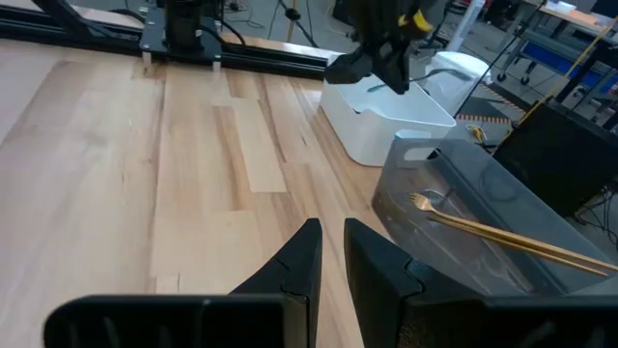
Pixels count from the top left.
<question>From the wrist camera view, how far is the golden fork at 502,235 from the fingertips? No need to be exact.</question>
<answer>11 inches.</answer>
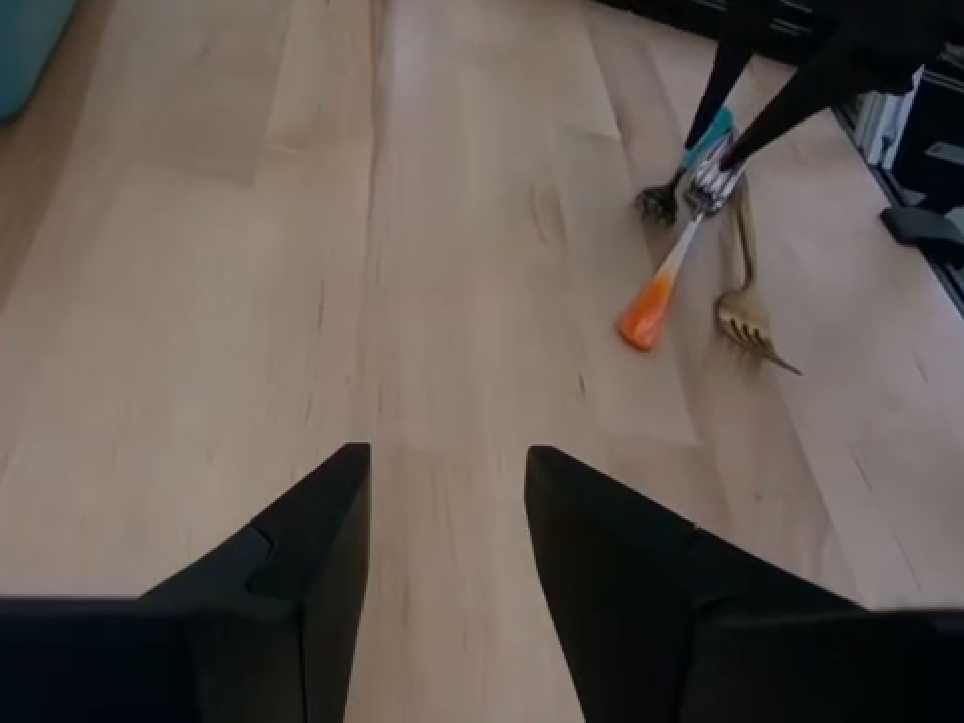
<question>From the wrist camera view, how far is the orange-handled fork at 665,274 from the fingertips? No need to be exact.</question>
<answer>9 inches.</answer>
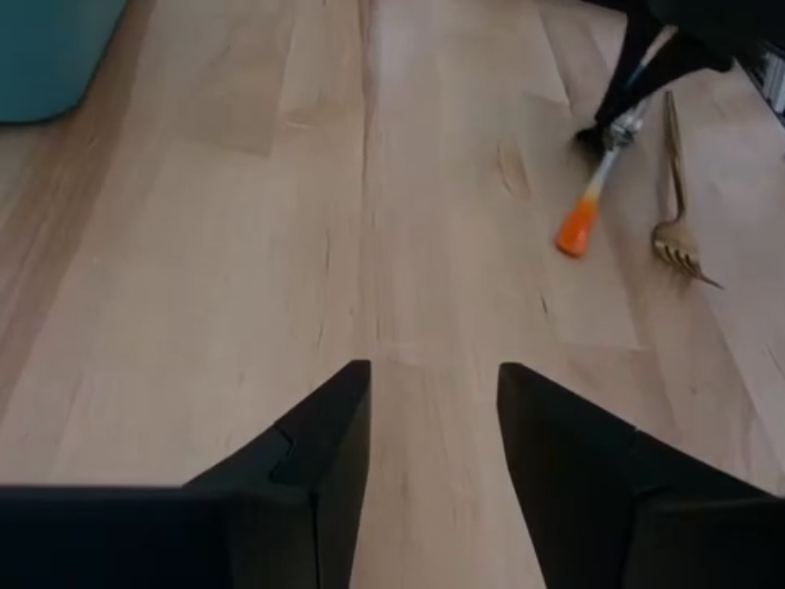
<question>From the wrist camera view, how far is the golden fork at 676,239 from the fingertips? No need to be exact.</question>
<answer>9 inches.</answer>
